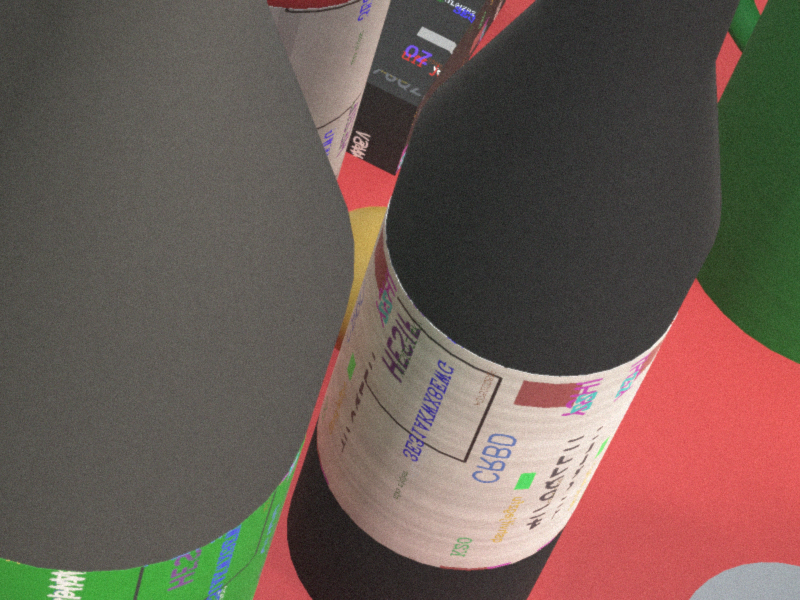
depth of pixel (599,575)
(Unit: inches) Roughly is fine. Tell me briefly. -> Maybe 22 in.
Distance from camera to pixel (435,396) minus distance to pixel (154,197): what is it, in inches? Roughly is fine. Tell me briefly. -> About 6 in further away.
Assess if pixel (294,325) is at a larger distance from the camera than pixel (431,267). True or false? -> False.
Tell me the distance between the camera and pixel (167,70). (Unit: inches) Roughly is fine. Answer in a sentence. -> Pixel (167,70) sits about 11 in away.
What is the distance between the camera and pixel (95,448), in inches? Roughly is fine. Answer in a sentence. -> That's 13 in.
What is the true 3D distance from pixel (435,396) to pixel (294,325), in inches? Roughly is fine. Tell me briefly. -> Somewhere around 5 in.
So how far is pixel (599,575) from pixel (431,267), in inches? Roughly is fine. Answer in a sentence. -> It's about 6 in.
Tell me how far it is between pixel (95,448) and pixel (167,70). (Unit: inches) Roughly is fine. Tell me briefly. -> approx 2 in
